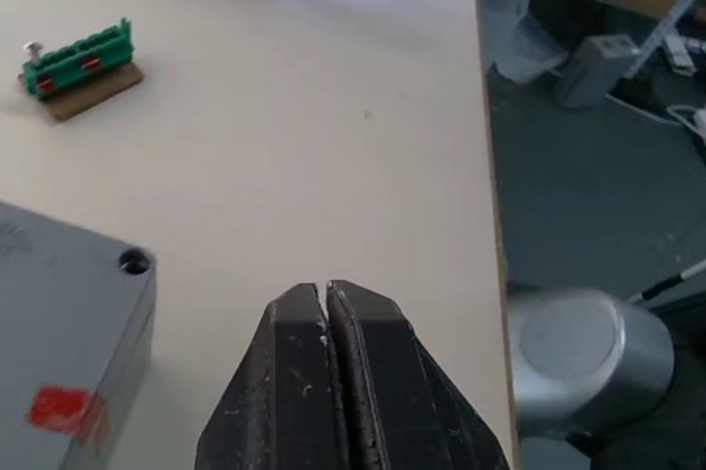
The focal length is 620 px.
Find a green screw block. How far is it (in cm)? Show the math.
Pixel: (95, 57)
Edge pixels: (25, 86), (130, 39)
Apparent size = √((130 - 25)² + (86 - 39)²) = 115 px
True size ≈ 4.6 cm
Distance = focal length × true size / apparent size = 620 × 4.6 / 115 = 24.8 cm
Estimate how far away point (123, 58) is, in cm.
25.2
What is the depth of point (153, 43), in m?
0.273
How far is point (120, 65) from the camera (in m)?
0.254
